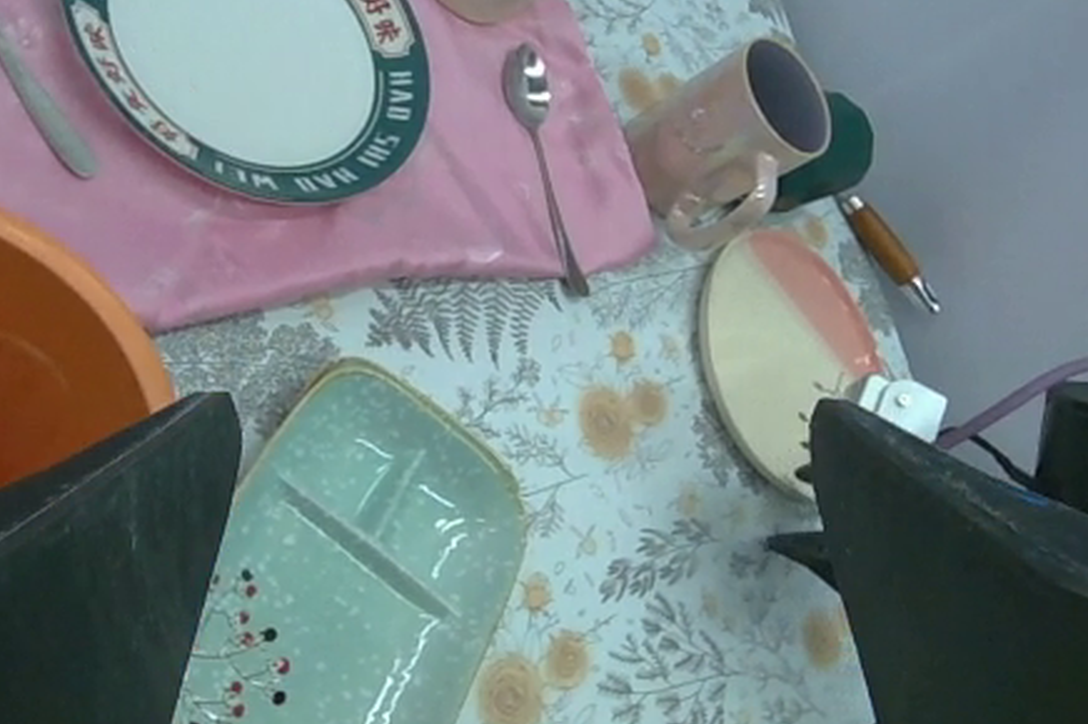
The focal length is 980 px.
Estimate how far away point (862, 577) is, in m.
0.127
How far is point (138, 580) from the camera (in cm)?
11.4
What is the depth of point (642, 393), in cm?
62.1
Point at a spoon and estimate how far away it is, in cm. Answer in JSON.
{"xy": [530, 98], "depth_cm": 62.3}
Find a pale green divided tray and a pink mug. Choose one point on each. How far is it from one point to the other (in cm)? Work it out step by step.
Pale green divided tray: at (368, 565), depth: about 43.8 cm
Pink mug: at (752, 118), depth: about 60.0 cm
Difference across the image: about 31.1 cm
Depth difference = 60.0 - 43.8 = 16.2 cm
Distance = sqrt(difference across the image^2 + depth difference^2) = sqrt(31.1^2 + 16.2^2) = 35.1 cm
